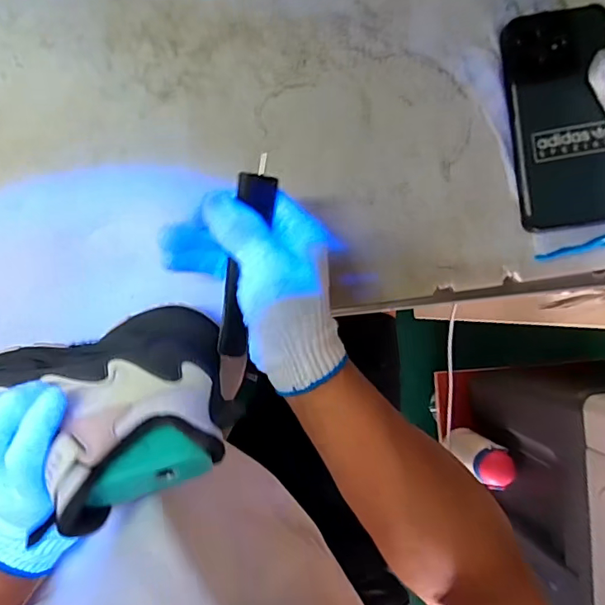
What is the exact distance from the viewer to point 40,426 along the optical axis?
30.3cm

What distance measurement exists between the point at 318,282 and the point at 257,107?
6.66 inches

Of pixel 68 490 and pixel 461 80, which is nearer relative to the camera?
pixel 68 490

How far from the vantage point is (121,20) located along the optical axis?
0.400 meters

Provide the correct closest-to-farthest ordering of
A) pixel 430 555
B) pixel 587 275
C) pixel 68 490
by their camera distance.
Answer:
pixel 68 490, pixel 430 555, pixel 587 275

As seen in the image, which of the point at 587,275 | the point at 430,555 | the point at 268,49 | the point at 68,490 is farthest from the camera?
the point at 587,275

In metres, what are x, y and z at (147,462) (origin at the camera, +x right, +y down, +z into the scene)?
(-0.102, 0.106, 0.310)

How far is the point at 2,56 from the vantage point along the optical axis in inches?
15.12

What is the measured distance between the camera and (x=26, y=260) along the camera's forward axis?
0.385m

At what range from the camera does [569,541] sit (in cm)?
76.4

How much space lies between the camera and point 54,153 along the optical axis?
15.34 inches

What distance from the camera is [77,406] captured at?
1.056 feet

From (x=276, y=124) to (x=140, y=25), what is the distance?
0.442 feet

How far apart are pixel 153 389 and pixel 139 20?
0.299 meters

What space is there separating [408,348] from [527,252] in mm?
695

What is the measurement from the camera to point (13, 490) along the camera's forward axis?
12.07 inches

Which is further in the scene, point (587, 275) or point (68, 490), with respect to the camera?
point (587, 275)

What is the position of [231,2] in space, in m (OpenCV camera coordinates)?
(-0.059, -0.239, 0.409)

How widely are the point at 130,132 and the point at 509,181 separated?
31.1cm

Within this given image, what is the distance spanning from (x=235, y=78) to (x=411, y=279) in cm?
21.8

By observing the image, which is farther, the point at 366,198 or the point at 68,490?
the point at 366,198

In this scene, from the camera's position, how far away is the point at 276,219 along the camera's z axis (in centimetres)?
35.2

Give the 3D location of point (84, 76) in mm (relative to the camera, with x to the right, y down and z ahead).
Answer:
(-177, -182, 394)
